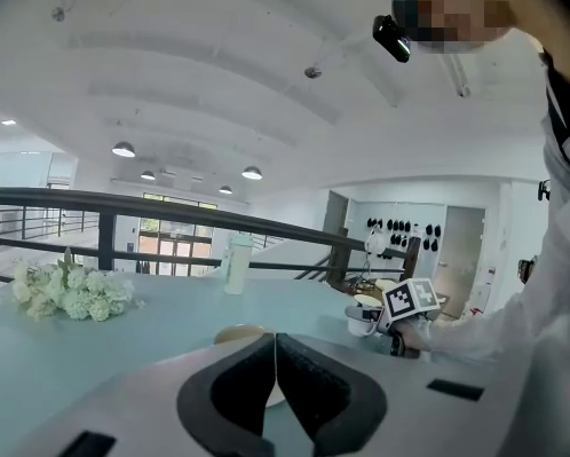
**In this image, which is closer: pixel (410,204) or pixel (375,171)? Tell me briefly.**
Of pixel (410,204) and pixel (375,171), the one in front from the camera's view is pixel (375,171).

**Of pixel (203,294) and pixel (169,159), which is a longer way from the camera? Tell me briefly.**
Looking at pixel (203,294) and pixel (169,159), the one further back is pixel (169,159).

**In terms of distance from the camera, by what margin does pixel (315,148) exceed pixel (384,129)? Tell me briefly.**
Behind pixel (384,129), at a greater camera distance, sits pixel (315,148), by 4.7 ft.

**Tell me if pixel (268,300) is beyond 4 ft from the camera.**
no

